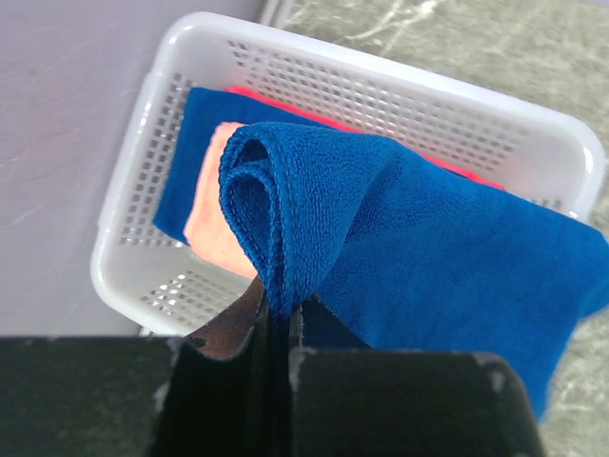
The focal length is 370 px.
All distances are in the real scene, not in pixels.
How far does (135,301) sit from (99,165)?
122 mm

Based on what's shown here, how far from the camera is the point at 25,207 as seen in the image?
0.272m

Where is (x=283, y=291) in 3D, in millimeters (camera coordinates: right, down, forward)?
(-6, 17, 102)

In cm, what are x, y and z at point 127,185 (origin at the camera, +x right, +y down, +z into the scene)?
(-15.3, -4.0, 32.3)

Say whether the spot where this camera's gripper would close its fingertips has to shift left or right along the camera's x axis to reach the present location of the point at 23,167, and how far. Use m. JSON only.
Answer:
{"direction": "left", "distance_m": 0.187}

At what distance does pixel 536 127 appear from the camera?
9.91 inches

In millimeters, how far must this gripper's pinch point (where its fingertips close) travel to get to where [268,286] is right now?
46

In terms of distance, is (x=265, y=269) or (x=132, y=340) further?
(x=265, y=269)

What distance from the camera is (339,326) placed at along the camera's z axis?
8.7cm

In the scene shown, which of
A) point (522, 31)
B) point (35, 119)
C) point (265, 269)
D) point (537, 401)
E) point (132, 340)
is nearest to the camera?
point (132, 340)

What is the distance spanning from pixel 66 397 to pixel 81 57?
0.309 m

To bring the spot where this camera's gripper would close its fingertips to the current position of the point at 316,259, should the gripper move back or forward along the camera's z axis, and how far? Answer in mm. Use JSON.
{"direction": "back", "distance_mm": 36}

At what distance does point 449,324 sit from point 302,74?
22.4cm

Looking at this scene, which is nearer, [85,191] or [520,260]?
[520,260]

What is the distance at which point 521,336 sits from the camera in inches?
8.56

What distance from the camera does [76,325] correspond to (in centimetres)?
37.8

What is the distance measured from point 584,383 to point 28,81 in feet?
1.655

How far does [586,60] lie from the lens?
0.333m

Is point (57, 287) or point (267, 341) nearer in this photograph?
point (267, 341)

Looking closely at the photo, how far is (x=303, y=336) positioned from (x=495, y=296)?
0.588 ft

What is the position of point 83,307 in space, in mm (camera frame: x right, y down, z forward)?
(-224, 78, 376)

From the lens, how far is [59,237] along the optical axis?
12.35 inches

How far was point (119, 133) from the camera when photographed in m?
0.324

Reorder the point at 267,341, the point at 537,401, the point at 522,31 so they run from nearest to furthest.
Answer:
the point at 267,341 → the point at 537,401 → the point at 522,31

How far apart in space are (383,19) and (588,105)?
20.6 cm

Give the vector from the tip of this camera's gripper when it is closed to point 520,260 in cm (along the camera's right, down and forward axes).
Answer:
(13.4, 0.0, 6.8)

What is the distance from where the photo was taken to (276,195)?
0.357 feet
